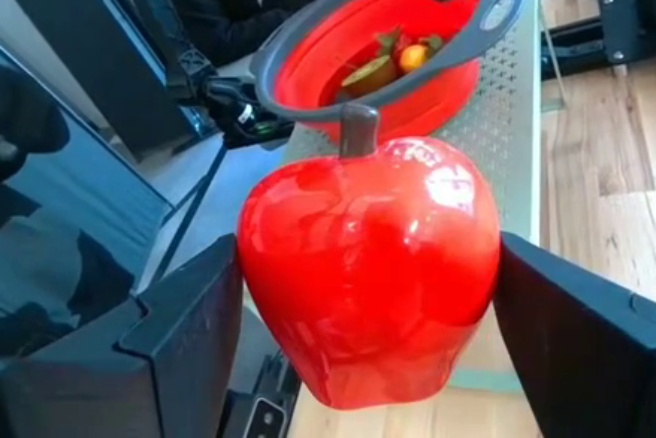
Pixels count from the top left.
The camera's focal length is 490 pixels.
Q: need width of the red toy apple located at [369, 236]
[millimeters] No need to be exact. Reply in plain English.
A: 53 mm or so.
